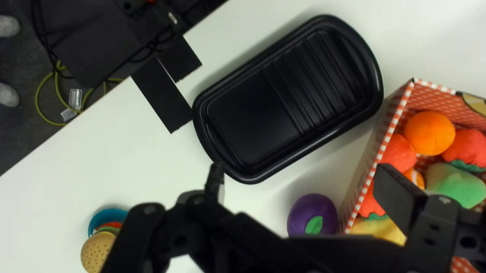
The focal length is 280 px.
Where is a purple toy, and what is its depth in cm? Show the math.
Location: (313, 214)
Edge pixels: (288, 215), (337, 213)
Span in the image = √((337 - 288)² + (215 - 213)²) = 49 px
Real span ≈ 6.6 cm
Distance from the camera = focal length · real span / span in the image = 280 · 6.6 / 49 = 37.7 cm
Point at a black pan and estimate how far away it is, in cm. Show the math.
Location: (262, 98)
Edge pixels: (204, 150), (370, 50)
Span in the image = √((370 - 204)² + (150 - 50)²) = 194 px
Real span ≈ 26.2 cm
Distance from the camera = focal length · real span / span in the image = 280 · 26.2 / 194 = 37.8 cm
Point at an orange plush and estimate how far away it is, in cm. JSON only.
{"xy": [429, 132], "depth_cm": 34.2}
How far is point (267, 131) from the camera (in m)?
0.420
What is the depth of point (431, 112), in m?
0.352
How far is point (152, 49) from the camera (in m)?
0.481
